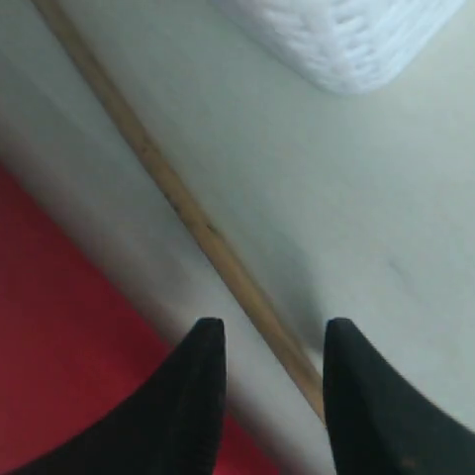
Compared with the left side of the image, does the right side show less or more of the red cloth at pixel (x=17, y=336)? less
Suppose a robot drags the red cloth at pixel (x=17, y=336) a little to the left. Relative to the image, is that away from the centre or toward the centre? away from the centre
